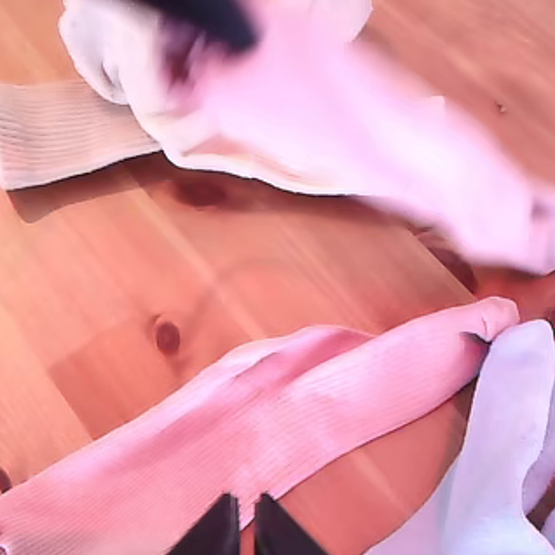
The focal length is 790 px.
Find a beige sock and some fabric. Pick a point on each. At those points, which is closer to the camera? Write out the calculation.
Beige sock: at (53, 131), depth ≈ 40.6 cm
Fabric: at (68, 541), depth ≈ 32.1 cm
Compare the depths: 32.1 < 40.6
Closer to the camera: fabric
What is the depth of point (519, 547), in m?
0.28
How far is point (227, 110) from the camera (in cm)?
39.2
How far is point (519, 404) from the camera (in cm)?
31.4
